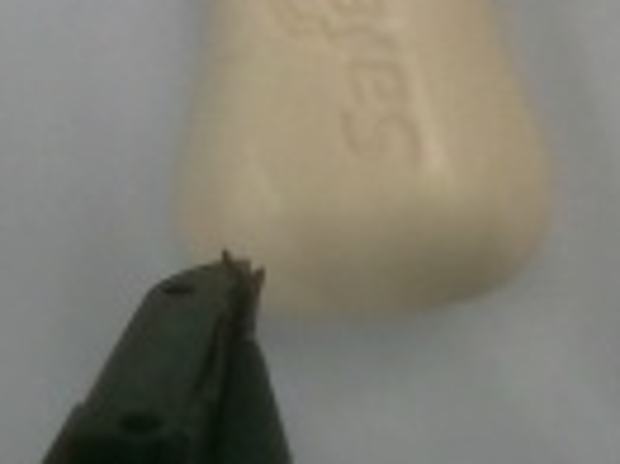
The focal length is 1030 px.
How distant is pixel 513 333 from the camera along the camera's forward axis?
0.155 meters

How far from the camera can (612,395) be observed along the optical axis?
0.153 m

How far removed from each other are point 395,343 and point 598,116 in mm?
46

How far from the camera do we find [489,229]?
13.0cm

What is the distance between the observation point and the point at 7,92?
0.165 metres

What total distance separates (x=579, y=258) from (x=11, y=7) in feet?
0.316

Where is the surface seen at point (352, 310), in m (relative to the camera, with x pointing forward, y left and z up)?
(0.135, -0.006, -0.010)

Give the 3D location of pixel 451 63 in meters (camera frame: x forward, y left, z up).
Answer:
(0.129, -0.018, 0.021)

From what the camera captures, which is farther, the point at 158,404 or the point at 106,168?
the point at 106,168

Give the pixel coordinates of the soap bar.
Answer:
[366,35]

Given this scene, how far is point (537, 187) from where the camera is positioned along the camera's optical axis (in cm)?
13.4

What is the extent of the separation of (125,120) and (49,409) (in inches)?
1.86

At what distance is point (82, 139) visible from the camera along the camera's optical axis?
0.163 meters

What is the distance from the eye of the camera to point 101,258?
163 millimetres

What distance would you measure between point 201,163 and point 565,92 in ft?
0.187

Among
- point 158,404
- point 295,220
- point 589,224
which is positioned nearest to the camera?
point 158,404

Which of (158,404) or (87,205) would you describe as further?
(87,205)

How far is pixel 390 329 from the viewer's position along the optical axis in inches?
6.18
